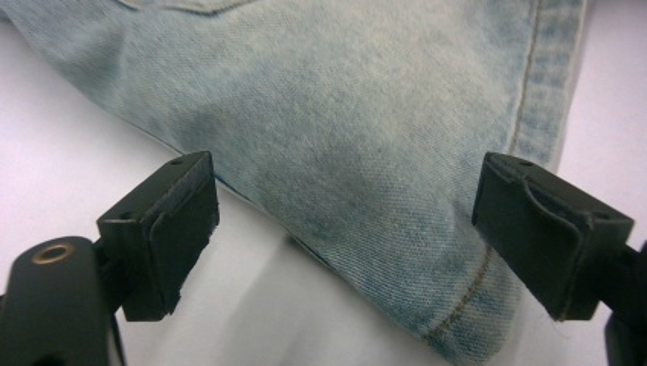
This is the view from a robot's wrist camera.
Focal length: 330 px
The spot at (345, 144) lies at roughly 11.8 cm from the camera.
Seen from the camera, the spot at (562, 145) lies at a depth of 13.8 cm.
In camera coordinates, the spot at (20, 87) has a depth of 17.6 cm.
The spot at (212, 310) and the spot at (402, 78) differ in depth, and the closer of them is the spot at (212, 310).
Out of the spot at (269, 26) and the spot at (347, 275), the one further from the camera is the spot at (269, 26).
